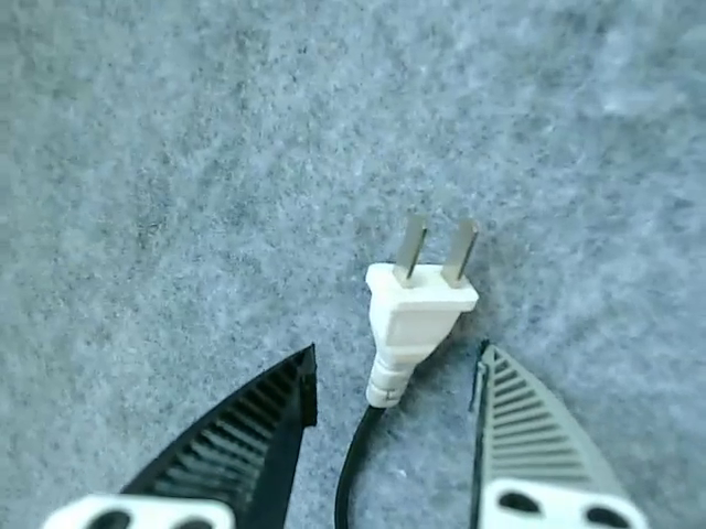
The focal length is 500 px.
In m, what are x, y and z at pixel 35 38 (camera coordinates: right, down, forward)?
(-0.112, -0.080, 0.175)

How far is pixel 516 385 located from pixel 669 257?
4.1 centimetres

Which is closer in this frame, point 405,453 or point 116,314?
point 405,453

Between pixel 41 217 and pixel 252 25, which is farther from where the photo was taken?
pixel 41 217

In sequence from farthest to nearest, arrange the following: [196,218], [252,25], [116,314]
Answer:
[116,314], [196,218], [252,25]

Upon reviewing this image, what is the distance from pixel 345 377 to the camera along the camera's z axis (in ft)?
0.507

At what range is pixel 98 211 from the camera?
185mm

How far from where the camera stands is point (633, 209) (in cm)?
10.5

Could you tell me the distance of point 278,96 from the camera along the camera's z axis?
0.441 ft

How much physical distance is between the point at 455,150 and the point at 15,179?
0.188m

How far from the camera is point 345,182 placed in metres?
0.138

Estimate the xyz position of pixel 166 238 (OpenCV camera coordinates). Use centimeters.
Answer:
(-6.4, -0.9, 16.9)

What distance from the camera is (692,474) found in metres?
0.111

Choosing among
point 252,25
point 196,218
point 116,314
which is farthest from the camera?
point 116,314

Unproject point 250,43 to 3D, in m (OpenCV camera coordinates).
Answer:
(-0.027, -0.058, 0.132)

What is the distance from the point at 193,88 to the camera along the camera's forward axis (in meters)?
0.143

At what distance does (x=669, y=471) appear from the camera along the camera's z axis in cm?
11.4

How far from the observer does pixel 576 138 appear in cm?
10.7

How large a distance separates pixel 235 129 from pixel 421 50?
5.6 centimetres

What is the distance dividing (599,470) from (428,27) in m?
0.098

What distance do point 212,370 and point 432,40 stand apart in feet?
0.430

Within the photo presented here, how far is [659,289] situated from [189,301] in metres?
0.141

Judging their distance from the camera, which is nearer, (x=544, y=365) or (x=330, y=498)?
(x=544, y=365)
